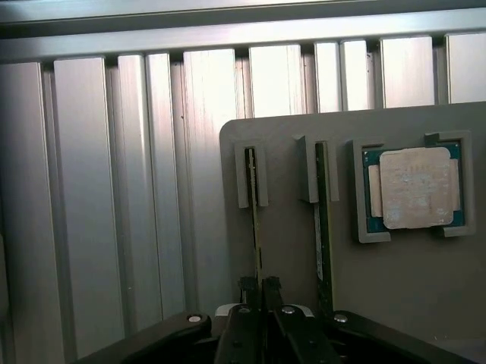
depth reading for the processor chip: 6.3 inches
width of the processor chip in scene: 1.6 inches
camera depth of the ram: 5.9 inches
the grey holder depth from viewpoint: 6.9 inches
